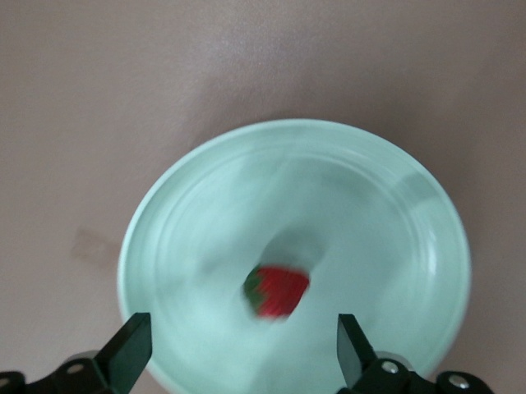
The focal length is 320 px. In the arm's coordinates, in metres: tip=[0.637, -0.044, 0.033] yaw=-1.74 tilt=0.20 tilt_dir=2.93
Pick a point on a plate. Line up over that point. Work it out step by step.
Plate: at (318, 196)
Spot straight below the gripper: (247, 304)
Error right in the picture ≈ 0.043 m
Error up in the picture ≈ 0.054 m
Picture right, in the arm's axes = (cos(yaw), sin(yaw)) = (cos(-1.74), sin(-1.74)) = (-0.168, -0.986)
Picture up, in the arm's axes = (-sin(yaw), cos(yaw)) = (0.986, -0.168)
Move = error right × picture right + error up × picture up = 0.043 × (-0.168, -0.986) + 0.054 × (0.986, -0.168) = (0.046, -0.051) m
Goal = tip + move = (0.637, -0.044) + (0.046, -0.051) = (0.683, -0.095) m
Distance to move = √(0.046² + (-0.051)²) = 0.069 m
Lined up before moving (within 0.02 m)? 0.069 ≥ 0.02, so no
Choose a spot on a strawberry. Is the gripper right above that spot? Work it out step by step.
Strawberry: at (274, 289)
Spot straight below the gripper: (247, 304)
Error right in the picture ≈ 0.016 m
Error up in the picture ≈ 0.010 m
Picture right, in the arm's axes = (cos(yaw), sin(yaw)) = (cos(-1.74), sin(-1.74)) = (-0.168, -0.986)
Picture up, in the arm's axes = (-sin(yaw), cos(yaw)) = (0.986, -0.168)
Move = error right × picture right + error up × picture up = 0.016 × (-0.168, -0.986) + 0.010 × (0.986, -0.168) = (0.007, -0.017) m
Goal = tip + move = (0.637, -0.044) + (0.007, -0.017) = (0.644, -0.061) m
Distance to move = √(0.007² + (-0.017)²) = 0.018 m
Lined up (within 0.02 m)? 0.018 < 0.02, so yes
